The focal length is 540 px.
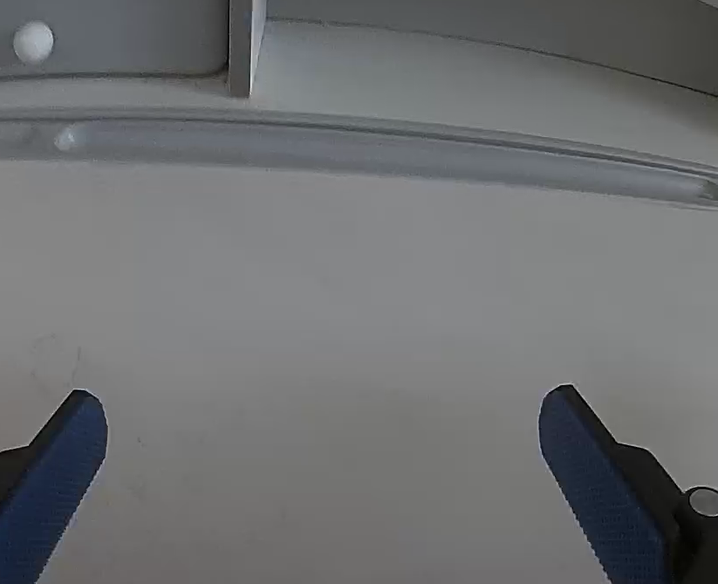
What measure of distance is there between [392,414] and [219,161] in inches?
5.95

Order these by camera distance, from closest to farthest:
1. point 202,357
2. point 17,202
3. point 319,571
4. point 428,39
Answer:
1. point 319,571
2. point 202,357
3. point 17,202
4. point 428,39

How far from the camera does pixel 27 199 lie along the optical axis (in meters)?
0.207

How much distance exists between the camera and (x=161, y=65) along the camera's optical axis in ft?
0.937

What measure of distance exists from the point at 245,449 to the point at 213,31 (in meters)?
0.235

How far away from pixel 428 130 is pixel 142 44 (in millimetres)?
175

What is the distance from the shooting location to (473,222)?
241 millimetres

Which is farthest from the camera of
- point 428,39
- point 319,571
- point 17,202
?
point 428,39

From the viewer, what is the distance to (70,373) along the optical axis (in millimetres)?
154

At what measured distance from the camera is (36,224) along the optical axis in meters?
0.197

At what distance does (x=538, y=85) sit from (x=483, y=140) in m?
0.119

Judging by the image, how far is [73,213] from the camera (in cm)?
20.5

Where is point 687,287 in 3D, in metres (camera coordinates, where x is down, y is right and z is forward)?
(0.001, 0.162, 0.230)

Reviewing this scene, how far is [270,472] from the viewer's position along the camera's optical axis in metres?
0.145

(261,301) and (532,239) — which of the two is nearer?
(261,301)

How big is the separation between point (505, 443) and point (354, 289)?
3.09 inches

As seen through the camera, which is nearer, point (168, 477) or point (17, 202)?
point (168, 477)

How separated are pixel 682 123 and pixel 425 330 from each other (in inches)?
13.76

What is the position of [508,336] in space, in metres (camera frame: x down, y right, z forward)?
(0.017, 0.055, 0.194)

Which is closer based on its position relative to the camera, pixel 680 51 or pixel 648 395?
pixel 648 395

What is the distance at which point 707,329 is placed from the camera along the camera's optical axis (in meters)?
0.212

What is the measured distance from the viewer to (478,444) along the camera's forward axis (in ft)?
0.527

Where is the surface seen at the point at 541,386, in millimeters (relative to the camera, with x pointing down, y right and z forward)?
(33, 64, 179)
